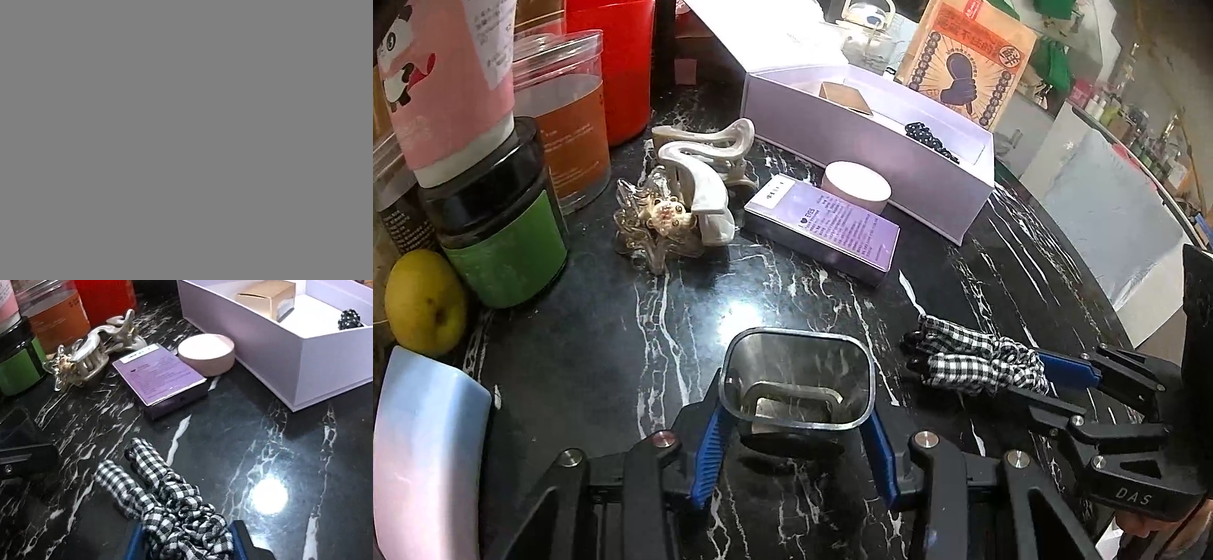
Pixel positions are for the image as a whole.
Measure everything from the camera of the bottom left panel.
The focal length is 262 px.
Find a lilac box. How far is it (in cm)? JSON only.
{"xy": [302, 370], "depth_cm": 15.4}
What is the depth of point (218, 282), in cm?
28.8
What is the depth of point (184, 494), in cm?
12.4
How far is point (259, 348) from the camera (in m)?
0.186
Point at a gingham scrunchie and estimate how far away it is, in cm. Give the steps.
Position in the image: (179, 511)
Endpoints: (147, 535), (198, 490)
Size in the image = √((198 - 147)² + (535 - 490)²) = 68 px
Physical size ≈ 3.3 cm
Distance from the camera = focal length · physical size / size in the image = 262 · 3.3 / 68 = 12.7 cm
